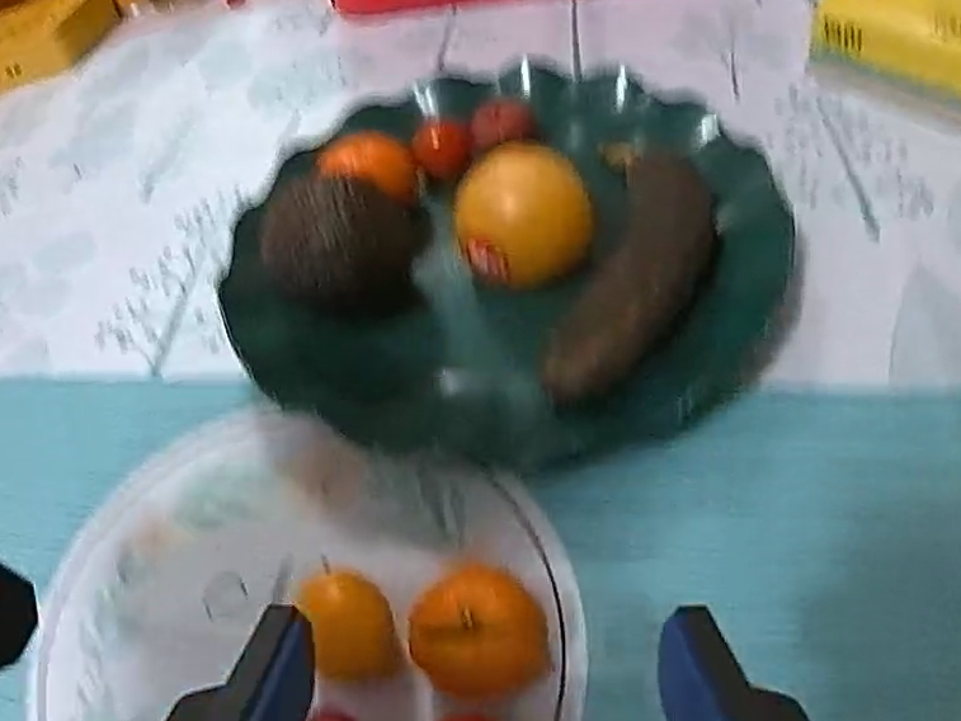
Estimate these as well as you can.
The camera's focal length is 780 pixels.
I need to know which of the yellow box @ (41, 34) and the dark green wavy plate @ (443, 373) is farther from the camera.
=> yellow box
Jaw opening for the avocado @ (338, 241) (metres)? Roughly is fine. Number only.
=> 0.06
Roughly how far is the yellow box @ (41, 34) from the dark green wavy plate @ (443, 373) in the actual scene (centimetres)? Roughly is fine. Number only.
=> 54
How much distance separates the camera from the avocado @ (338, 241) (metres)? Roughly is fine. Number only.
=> 0.28
